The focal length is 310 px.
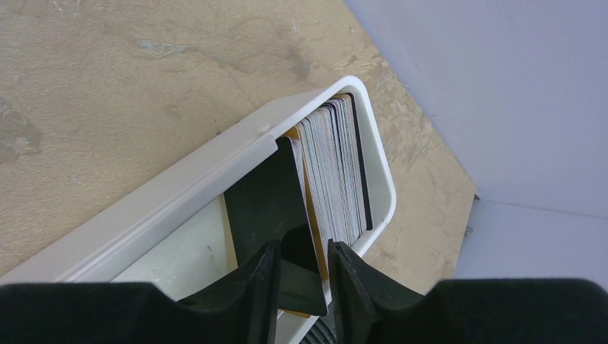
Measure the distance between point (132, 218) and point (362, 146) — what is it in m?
0.12

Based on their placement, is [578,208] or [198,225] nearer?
[198,225]

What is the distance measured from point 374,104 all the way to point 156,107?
19.0 centimetres

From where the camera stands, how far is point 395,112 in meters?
0.31

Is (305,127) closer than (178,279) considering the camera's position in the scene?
Yes

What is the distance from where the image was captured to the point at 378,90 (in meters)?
0.29

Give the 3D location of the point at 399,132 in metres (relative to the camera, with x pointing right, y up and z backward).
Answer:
(0.092, 0.044, -0.320)

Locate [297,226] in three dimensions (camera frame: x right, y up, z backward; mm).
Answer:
(-6, -23, -142)

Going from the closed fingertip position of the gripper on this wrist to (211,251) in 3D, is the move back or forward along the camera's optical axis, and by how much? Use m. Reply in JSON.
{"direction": "forward", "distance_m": 0.032}

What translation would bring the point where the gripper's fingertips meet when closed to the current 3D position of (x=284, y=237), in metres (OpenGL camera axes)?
(-0.010, 0.006, -0.002)

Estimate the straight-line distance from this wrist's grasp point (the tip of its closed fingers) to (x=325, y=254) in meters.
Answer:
0.01

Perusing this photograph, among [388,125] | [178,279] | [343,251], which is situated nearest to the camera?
[343,251]

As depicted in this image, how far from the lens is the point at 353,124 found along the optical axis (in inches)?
6.49

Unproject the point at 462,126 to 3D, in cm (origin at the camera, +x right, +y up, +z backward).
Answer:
(17.5, 5.6, -35.6)

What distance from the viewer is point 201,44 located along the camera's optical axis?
167 millimetres

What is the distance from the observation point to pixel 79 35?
130mm

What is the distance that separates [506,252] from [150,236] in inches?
21.55

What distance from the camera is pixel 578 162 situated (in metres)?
0.33

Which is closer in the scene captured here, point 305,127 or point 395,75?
point 305,127

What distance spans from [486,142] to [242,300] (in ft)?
1.25

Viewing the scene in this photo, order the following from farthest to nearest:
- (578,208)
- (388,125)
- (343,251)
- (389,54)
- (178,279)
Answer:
(578,208), (388,125), (389,54), (178,279), (343,251)

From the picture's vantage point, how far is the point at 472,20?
0.22 metres

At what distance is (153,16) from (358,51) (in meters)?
0.16

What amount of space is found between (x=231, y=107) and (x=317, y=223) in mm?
89

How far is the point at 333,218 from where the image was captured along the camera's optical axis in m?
0.16

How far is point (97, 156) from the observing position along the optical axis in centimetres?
14.0

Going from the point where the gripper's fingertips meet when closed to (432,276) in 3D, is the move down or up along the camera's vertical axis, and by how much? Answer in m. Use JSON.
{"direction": "down", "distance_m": 0.101}
